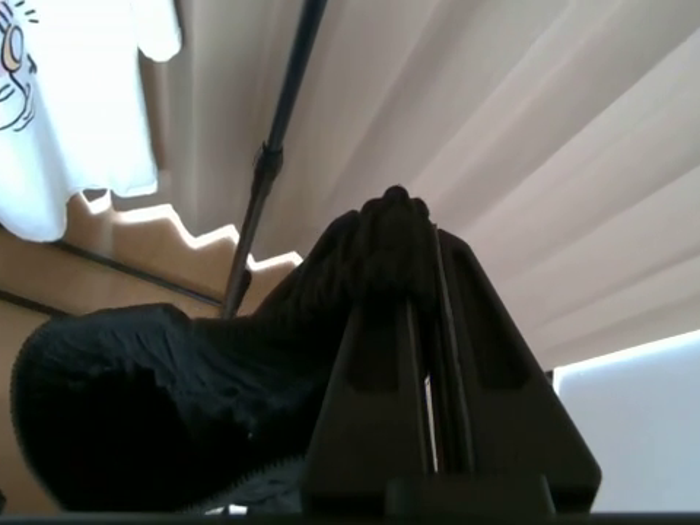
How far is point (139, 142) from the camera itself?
2.868 feet

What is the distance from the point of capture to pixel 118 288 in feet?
4.109

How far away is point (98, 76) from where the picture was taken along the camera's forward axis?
71.6 centimetres

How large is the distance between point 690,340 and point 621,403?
242 mm

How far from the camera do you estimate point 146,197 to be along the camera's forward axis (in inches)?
50.65

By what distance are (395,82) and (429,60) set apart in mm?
86

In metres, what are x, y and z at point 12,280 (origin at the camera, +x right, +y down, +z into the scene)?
(-0.796, 0.043, 1.181)

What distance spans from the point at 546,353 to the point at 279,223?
2.945 feet

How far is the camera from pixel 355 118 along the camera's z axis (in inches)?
34.44

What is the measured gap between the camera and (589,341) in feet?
4.188

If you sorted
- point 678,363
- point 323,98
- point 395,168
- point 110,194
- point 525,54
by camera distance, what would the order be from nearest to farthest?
point 525,54
point 323,98
point 395,168
point 678,363
point 110,194

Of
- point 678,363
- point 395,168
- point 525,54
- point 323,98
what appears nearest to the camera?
point 525,54

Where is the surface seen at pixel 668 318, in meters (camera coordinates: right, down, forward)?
(0.746, 0.132, 1.054)

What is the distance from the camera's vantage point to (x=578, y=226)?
2.875ft

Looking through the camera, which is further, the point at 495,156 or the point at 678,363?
the point at 678,363

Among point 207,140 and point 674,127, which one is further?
point 207,140

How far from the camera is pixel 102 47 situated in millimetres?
672

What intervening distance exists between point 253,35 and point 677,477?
1198mm

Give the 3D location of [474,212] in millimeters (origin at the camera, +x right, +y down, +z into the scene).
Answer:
(251, -100, 936)

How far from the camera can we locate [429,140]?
805mm

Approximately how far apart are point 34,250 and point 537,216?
1185 mm

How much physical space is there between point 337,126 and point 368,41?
0.211m

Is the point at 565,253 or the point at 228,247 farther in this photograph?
the point at 228,247
